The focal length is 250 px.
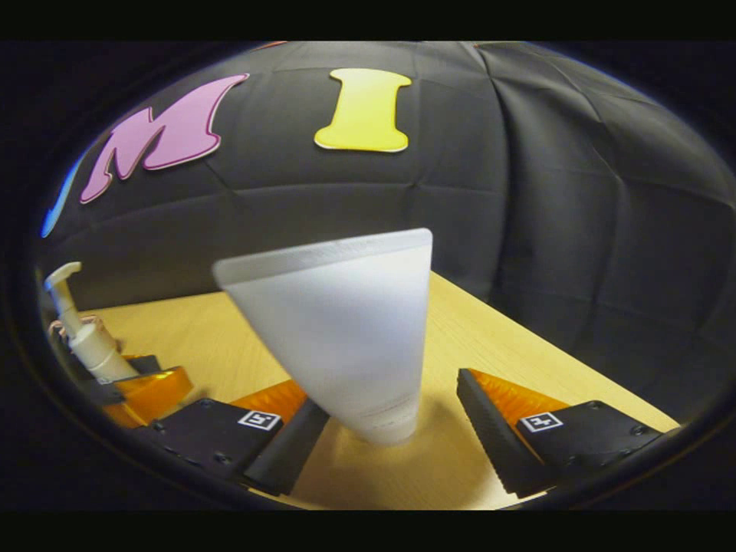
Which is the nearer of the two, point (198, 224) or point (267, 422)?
point (267, 422)

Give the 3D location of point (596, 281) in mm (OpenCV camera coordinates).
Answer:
(520, 10, 375)

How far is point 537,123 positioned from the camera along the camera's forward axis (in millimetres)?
384

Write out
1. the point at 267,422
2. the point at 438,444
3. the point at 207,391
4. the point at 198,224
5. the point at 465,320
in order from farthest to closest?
the point at 198,224
the point at 465,320
the point at 207,391
the point at 438,444
the point at 267,422

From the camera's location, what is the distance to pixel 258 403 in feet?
0.292

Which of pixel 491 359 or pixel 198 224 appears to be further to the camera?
pixel 198 224

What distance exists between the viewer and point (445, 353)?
0.699ft

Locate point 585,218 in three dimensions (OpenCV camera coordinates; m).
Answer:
(0.487, -0.157, 0.373)

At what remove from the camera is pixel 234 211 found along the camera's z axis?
0.343 metres

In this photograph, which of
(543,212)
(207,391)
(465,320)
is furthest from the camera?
(543,212)

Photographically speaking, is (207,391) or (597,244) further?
(597,244)

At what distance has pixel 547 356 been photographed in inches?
7.11

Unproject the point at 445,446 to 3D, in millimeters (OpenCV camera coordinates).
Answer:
(46, 127, 116)

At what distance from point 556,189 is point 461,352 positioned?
51.5cm

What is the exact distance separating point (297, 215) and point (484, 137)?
0.456 m

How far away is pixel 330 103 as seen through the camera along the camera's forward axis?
30.8 cm

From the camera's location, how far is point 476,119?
0.407 metres

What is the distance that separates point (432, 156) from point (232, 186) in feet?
1.204

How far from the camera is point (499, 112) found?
416 mm

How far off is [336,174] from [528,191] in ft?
1.504

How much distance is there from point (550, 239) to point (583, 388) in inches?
18.26

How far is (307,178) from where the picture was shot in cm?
35.9

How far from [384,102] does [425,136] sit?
0.113 metres
